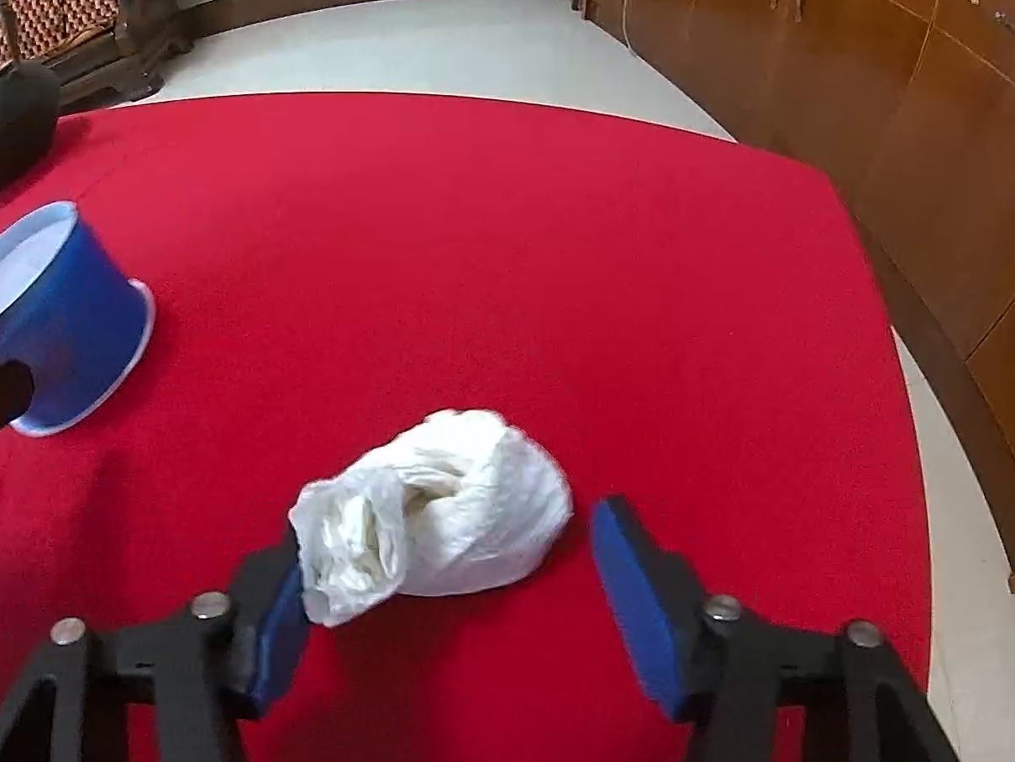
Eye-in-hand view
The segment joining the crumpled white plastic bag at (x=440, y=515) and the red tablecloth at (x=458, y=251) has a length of 112 mm.
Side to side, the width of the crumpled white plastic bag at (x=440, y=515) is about 38 mm.
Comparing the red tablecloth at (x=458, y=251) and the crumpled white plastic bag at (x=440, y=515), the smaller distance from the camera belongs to the crumpled white plastic bag.
